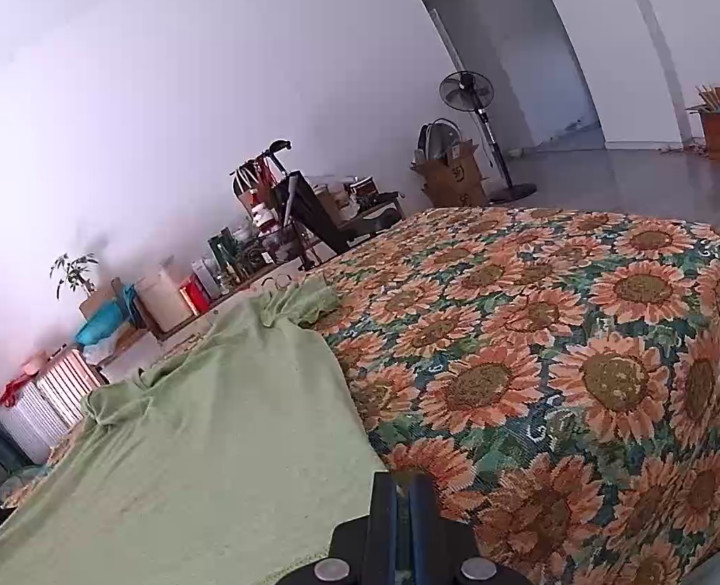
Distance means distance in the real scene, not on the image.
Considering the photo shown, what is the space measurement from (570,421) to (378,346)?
0.192 meters

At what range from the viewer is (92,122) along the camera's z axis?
2.183 meters

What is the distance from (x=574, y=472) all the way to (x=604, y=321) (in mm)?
119

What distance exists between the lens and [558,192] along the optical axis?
263.1cm

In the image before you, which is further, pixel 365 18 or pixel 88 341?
pixel 365 18

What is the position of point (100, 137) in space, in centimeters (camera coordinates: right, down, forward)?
(-158.3, -101.9, 222.2)

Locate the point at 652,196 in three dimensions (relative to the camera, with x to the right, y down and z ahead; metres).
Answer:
(1.573, -0.605, 1.980)

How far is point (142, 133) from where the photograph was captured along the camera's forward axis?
231.8 centimetres

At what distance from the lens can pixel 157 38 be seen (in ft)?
7.309

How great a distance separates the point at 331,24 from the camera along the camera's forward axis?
2.605 meters

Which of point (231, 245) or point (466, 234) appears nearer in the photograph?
point (466, 234)

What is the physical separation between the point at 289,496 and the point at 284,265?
2086mm

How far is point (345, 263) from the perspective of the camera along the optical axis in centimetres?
67.1

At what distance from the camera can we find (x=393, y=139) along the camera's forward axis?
288.1 cm

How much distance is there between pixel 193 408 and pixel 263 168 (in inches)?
72.80

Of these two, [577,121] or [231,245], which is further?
[577,121]

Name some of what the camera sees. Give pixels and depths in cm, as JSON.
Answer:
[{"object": "sunflower bed cover", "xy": [602, 371], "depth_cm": 23.5}, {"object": "standing fan", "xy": [468, 90], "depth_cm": 284.6}, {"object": "cluttered low shelf", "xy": [166, 300], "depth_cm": 222.1}]

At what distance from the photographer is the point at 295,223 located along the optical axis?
208.9 cm
